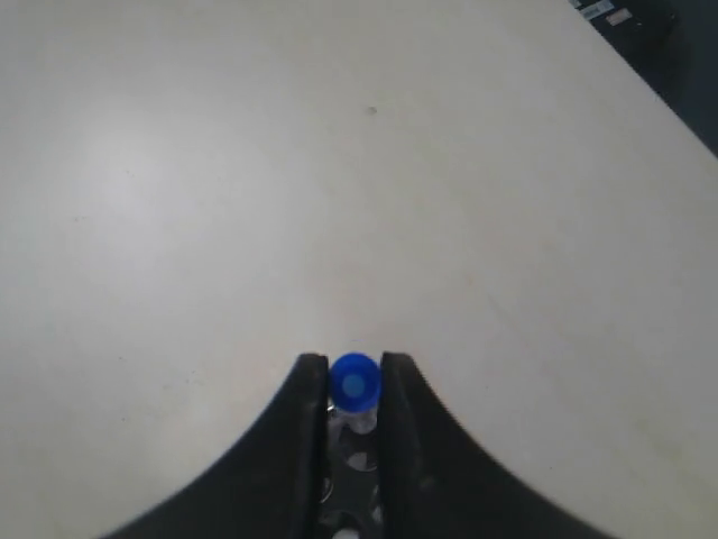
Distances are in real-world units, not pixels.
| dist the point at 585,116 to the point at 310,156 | 0.198 m |
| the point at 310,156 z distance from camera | 0.370 m |
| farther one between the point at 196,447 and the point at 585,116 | The point at 585,116 |
